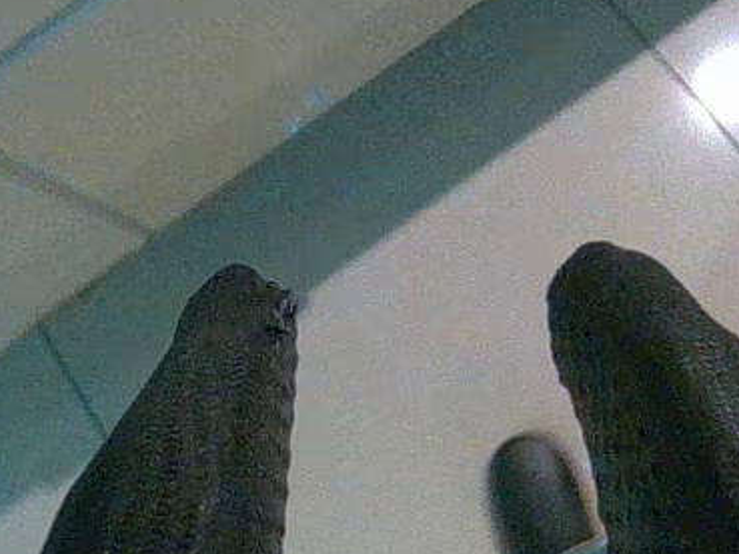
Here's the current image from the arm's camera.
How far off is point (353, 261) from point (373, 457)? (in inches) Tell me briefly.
Around 6in, point to point.

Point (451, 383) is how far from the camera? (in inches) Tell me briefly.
The depth is 26in.

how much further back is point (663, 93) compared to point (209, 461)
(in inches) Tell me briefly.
My estimate is 24in.

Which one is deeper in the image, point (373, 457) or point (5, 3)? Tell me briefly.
I think point (373, 457).

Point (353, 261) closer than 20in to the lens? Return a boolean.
false

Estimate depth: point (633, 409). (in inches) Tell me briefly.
Depth: 3in.

